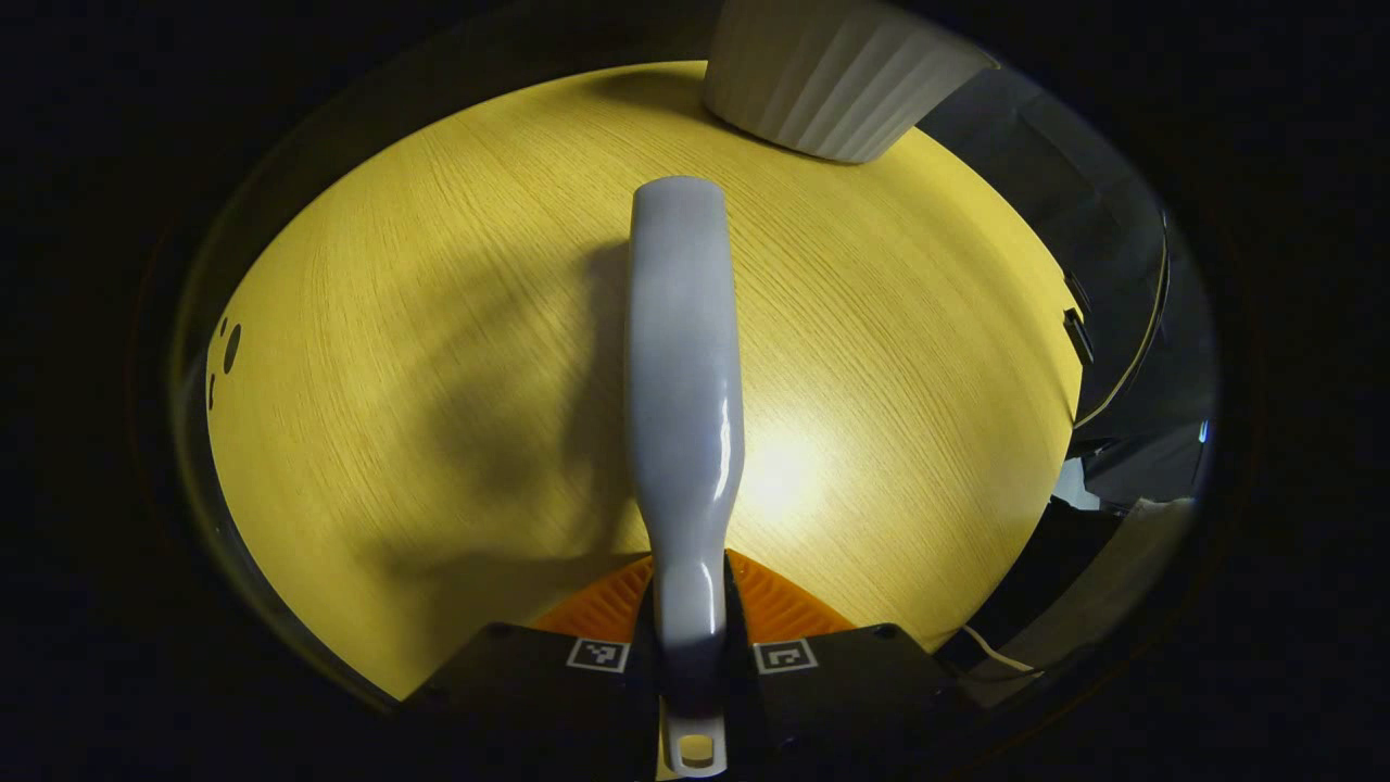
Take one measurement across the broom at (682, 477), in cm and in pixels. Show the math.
True span: about 3.1 cm
Endpoints: (633, 480), (740, 475)
Apparent span = sqrt((740 - 633)^2 + (480 - 475)^2) = 107 px
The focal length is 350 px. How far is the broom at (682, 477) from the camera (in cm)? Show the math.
Distance from the camera = focal length * true span / apparent span = 350 * 3.1 / 107 = 10.1 cm
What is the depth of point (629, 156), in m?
0.161
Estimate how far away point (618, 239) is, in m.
0.150
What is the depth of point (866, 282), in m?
0.175
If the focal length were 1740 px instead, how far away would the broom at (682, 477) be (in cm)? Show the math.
Distance from the camera = focal length * true span / apparent span = 1740 * 3.1 / 107 = 50.4 cm
